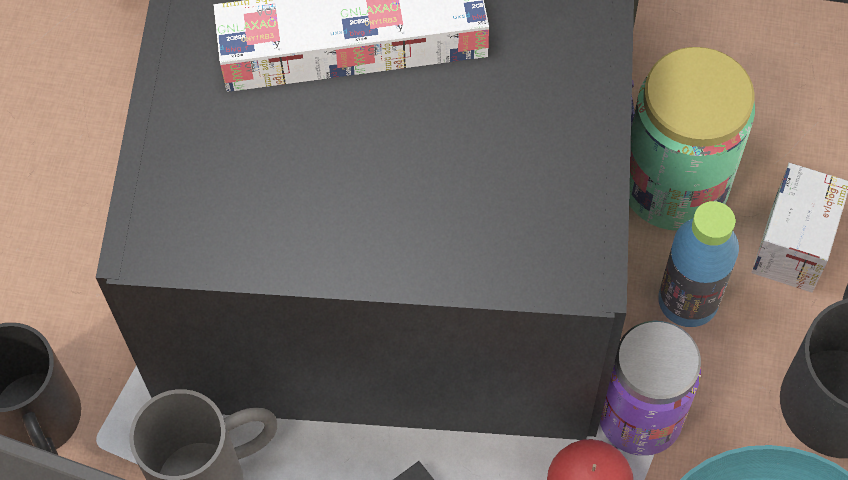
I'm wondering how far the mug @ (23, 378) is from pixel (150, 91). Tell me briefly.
Just about 0.29 m.

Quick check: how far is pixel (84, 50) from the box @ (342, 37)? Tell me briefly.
Just about 0.41 m.

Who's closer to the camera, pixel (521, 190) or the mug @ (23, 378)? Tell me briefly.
Pixel (521, 190) is nearer the lens.

